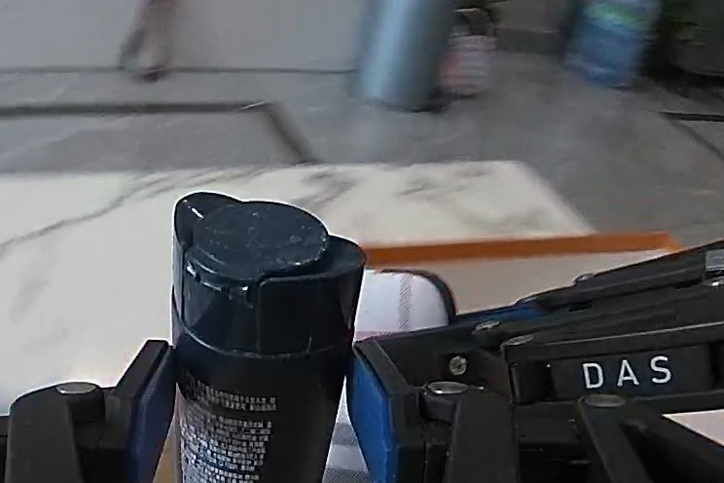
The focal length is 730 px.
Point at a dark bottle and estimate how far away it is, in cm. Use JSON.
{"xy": [261, 373], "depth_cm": 12.2}
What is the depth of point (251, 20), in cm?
189.7
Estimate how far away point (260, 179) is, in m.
0.702
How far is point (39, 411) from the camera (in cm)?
9.3
